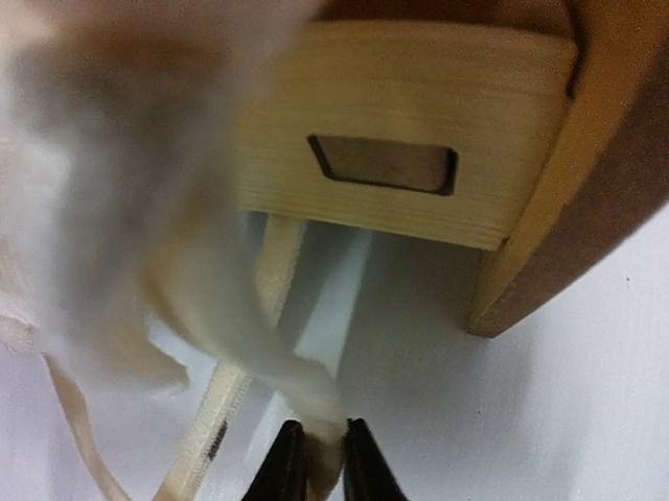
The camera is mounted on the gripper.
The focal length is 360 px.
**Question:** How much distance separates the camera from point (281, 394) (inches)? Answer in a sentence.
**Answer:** From the lens, point (281, 394) is about 4.5in away.

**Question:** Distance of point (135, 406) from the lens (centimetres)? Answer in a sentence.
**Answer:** From where the picture was taken, point (135, 406) is about 12.7cm away.

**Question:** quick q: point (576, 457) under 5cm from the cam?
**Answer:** Nope

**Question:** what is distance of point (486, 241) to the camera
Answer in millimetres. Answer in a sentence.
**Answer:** Seen from the camera, point (486, 241) lies at a depth of 68mm.

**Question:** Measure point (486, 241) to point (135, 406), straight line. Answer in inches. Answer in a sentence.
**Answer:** The straight-line distance between point (486, 241) and point (135, 406) is 5.7in.

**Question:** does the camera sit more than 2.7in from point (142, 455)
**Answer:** Yep

